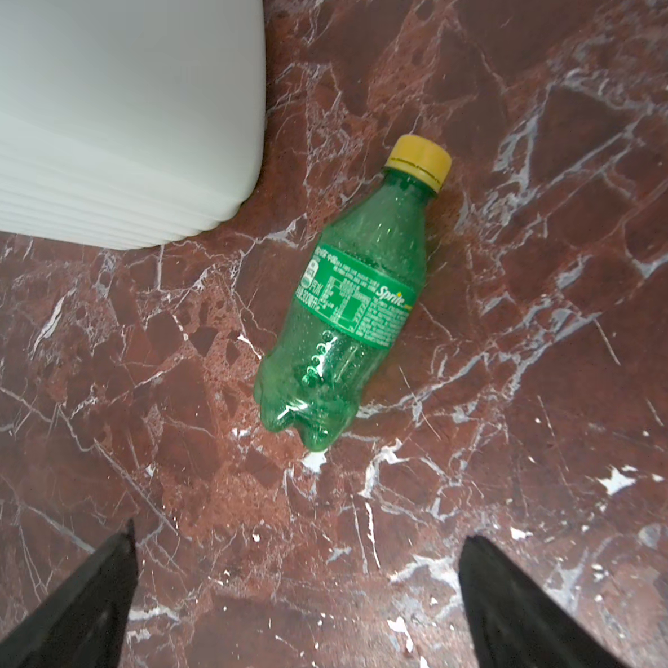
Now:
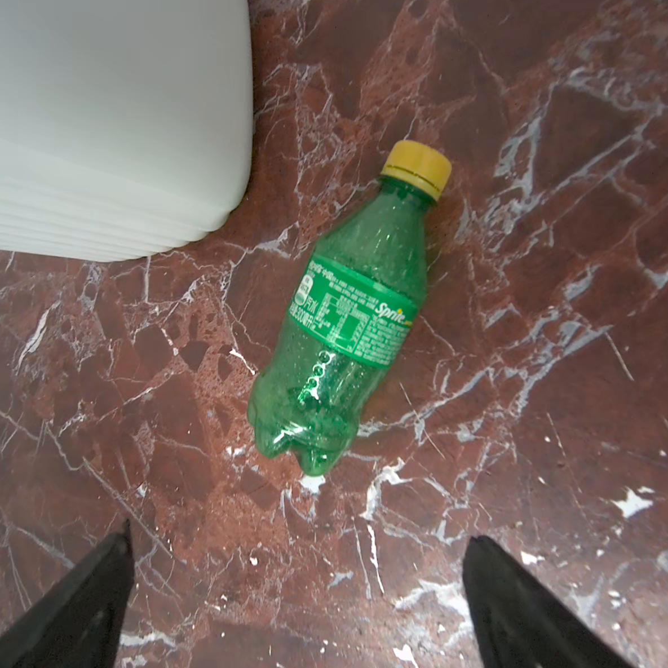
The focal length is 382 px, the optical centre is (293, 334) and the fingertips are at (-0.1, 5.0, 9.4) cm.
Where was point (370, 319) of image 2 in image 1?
[371, 302]
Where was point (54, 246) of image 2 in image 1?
[70, 230]
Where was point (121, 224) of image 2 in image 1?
[135, 210]
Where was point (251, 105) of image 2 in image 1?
[264, 101]
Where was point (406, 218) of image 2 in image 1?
[407, 208]
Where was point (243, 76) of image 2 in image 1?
[255, 71]
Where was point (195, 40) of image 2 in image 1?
[212, 38]
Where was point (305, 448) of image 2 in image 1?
[308, 424]
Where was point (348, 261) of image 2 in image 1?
[352, 247]
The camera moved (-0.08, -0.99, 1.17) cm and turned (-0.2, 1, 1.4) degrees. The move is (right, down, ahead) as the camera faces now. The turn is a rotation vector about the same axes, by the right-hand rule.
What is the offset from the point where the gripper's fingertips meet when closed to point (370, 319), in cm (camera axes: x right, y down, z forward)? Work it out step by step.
In image 1: (371, 302)
Lens distortion: small
With the camera's turn undone = (371, 302) rotated by (0.2, -1, -1.4) degrees = (363, 299)
Shift in y = 299 - 319 = -20 px
Pixels from centre = 299 - 334 = -35 px
Depth = (focal length × move down - pixels from centre × move ahead) / shift = (382 × (-0.99) - (-35) × 1.17) / (-20) = (-378.18 - (-40.95)) / (-20) = -337.23 / (-20) = 16.9 cm
Right of the camera = (x - centre x) × depth / focal length = (370 - 293) × 16.9 / 382 = 3.4 cm
Down from the camera = (y - centre y) × depth / focal length = (319 - 334) × 16.9 / 382 = -0.7 cm
From the fingertips = (right, down, depth) - fingertips = (3.4, -0.7, 16.9) - (-0.1, 5.0, 9.4) = (3.5, -5.7, 7.5) cm
Would closing now pinch that exact spot? no
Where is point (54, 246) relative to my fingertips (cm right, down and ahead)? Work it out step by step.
In image 1: (70, 230)
Lens distortion: small, but non-square pixels can throw off triangulation
Estimated depth ≈ 25.3 cm
Right of the camera ≈ -15.8 cm
Down from the camera ≈ -5.5 cm
From the fingertips = (right, down, depth) - fingertips = (-15.8, -5.5, 25.3) - (-0.1, 5.0, 9.4) = (-15.7, -10.5, 15.9) cm
Would closing now pinch that exact spot? no
